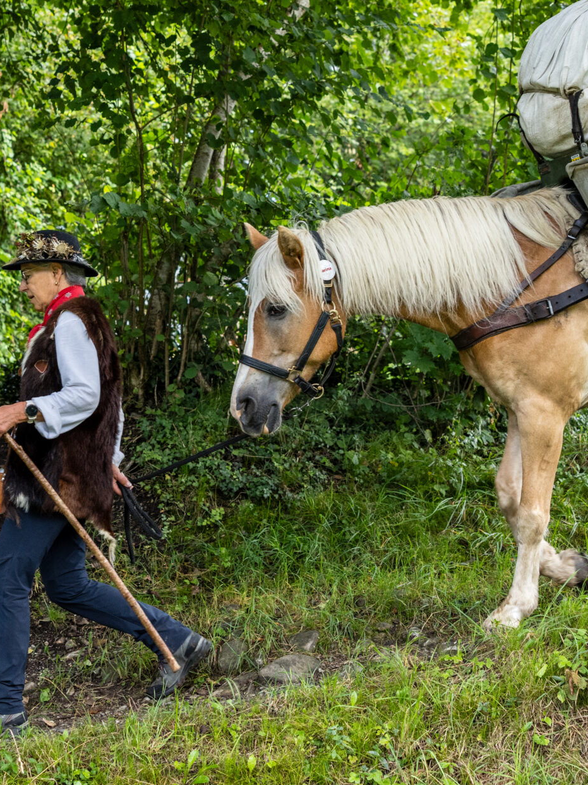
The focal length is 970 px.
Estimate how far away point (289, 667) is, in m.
4.17
